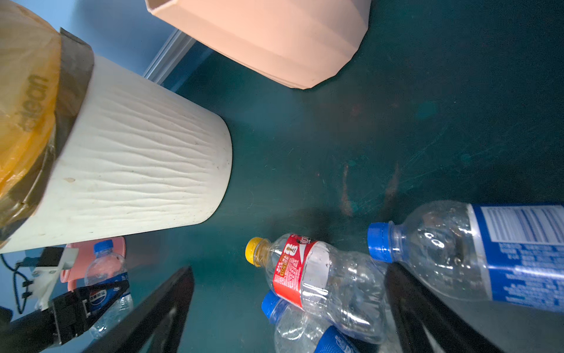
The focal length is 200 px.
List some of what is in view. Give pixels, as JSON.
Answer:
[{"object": "clear blue-capped bottle", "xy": [106, 272]}]

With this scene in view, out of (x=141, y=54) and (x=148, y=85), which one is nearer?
(x=148, y=85)

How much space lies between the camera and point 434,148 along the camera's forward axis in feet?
0.60

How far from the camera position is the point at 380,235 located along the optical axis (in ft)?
0.53

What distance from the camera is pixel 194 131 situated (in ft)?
0.99

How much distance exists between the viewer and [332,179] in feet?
0.78

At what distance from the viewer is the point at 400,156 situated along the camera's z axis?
199 millimetres

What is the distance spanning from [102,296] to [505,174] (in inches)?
22.36

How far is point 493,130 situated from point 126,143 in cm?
35.7

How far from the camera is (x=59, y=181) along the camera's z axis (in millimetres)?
186

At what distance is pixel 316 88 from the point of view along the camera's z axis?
27.3 centimetres

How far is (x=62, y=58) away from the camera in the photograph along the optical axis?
0.20 meters

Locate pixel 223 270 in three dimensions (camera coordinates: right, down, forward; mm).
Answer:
(-99, 168, 327)

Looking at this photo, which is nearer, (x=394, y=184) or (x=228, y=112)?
(x=394, y=184)

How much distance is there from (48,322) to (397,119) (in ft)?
1.82

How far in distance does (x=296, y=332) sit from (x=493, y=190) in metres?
0.20

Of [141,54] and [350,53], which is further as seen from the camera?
[141,54]

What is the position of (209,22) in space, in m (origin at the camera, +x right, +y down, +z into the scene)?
(-0.056, -0.099, 0.150)
